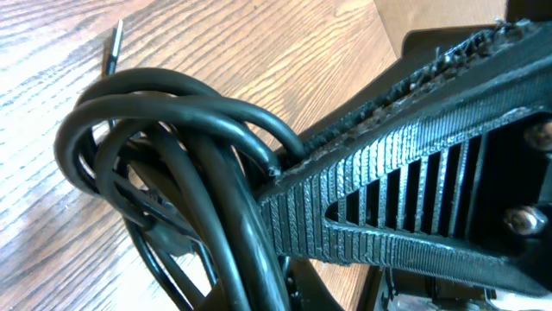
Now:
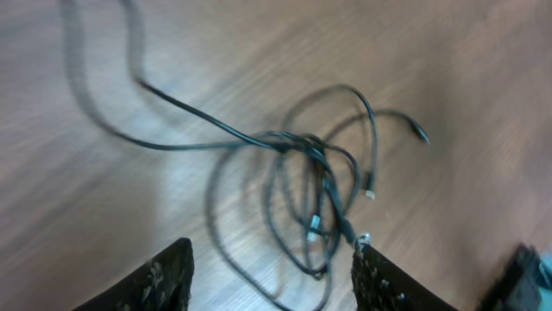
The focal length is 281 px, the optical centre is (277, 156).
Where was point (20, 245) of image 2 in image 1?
out of view
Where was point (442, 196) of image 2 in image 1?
hidden
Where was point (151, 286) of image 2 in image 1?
on the gripper
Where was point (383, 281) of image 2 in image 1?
on the gripper
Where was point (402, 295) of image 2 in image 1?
on the gripper
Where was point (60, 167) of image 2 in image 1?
out of view
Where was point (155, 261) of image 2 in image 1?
on the gripper
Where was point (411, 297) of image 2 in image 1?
on the gripper
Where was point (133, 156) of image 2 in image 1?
out of view
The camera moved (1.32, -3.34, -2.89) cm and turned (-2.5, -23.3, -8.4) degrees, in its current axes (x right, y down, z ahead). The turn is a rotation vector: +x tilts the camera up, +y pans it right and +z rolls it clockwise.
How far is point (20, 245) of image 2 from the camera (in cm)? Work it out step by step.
Match in image 1: out of view, so can't triangulate
Depth ≈ 21.1 cm
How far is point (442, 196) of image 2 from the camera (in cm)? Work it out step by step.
Match in image 1: hidden, so can't triangulate
Depth ≈ 40.8 cm
